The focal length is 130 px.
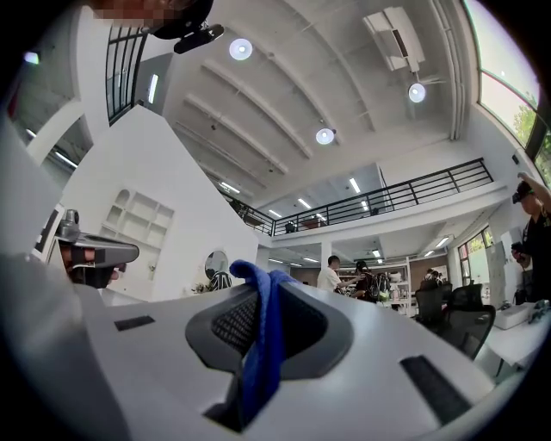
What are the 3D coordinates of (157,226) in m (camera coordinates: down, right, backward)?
(0.126, -1.872, -1.606)

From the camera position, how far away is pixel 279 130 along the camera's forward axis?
15.440 feet

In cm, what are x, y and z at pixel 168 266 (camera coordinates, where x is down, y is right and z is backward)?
(76.9, -171.4, -163.1)

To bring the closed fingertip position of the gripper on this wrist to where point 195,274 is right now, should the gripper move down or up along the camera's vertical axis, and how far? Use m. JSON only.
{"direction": "down", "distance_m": 0.935}

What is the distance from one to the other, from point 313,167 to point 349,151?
165.6 cm

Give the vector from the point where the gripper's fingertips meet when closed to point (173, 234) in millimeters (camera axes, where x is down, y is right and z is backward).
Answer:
(221, -1689, -1690)

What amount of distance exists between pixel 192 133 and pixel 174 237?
5.556 m

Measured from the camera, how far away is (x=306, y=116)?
4.054 metres

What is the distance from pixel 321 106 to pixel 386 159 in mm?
2868

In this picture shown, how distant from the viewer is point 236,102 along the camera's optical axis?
3.730 meters

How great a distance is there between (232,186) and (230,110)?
14.264ft

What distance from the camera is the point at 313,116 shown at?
156.93 inches

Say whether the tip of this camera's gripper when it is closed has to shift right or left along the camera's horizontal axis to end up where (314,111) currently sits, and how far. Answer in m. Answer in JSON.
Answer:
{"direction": "right", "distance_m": 1.376}

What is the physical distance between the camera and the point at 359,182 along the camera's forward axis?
520.8 centimetres

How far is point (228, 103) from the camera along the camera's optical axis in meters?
3.788

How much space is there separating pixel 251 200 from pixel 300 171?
12.829 feet

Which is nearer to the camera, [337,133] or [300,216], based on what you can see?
[337,133]

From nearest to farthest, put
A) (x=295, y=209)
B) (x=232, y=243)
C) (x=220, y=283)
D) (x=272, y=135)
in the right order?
(x=220, y=283) → (x=232, y=243) → (x=272, y=135) → (x=295, y=209)

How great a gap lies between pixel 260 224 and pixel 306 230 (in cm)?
222.2

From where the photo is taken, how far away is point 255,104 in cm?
381.4

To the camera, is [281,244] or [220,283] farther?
[281,244]

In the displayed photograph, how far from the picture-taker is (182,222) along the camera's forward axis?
196.1 centimetres

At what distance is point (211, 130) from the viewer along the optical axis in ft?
15.542

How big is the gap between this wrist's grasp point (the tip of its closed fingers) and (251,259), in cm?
307.8

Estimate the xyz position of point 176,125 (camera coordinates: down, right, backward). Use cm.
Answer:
(-418.8, -449.9, -423.4)

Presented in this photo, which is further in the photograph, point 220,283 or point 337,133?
point 337,133

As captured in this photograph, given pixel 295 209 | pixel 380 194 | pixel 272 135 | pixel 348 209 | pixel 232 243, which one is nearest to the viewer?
pixel 232 243
